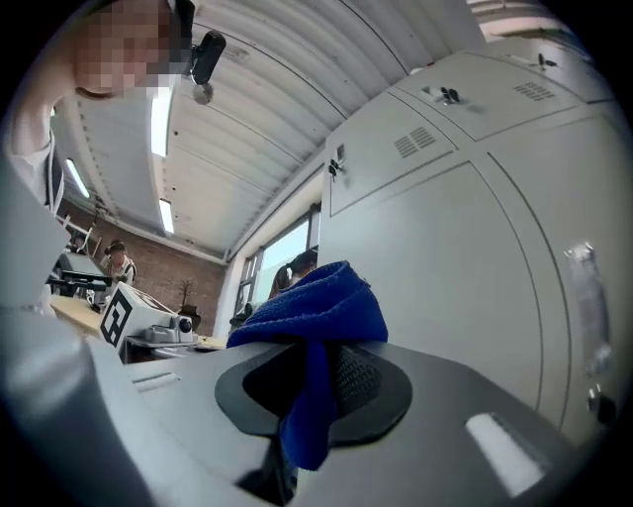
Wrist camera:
> Tell which is farther away: the spot at pixel (323, 205) or the spot at pixel (347, 344).
the spot at pixel (323, 205)
> Tell which is farther away: the spot at pixel (386, 215) or the spot at pixel (285, 232).
the spot at pixel (285, 232)
> Tell which is farther away: the spot at pixel (422, 169) or the spot at pixel (222, 216).
the spot at pixel (222, 216)
> Let me know the depth of the spot at pixel (366, 262). [mm]
210 mm
> How much distance lies between the spot at pixel (222, 216) and the spot at pixel (366, 262), point to point in mm?
3227 mm
> If you measured straight from the spot at pixel (386, 215) to the spot at pixel (285, 232) with a ruler, what would you get in mm?
2366 mm
> Between the spot at pixel (422, 169) and the spot at pixel (323, 205), what's the distance in mm?
225 mm
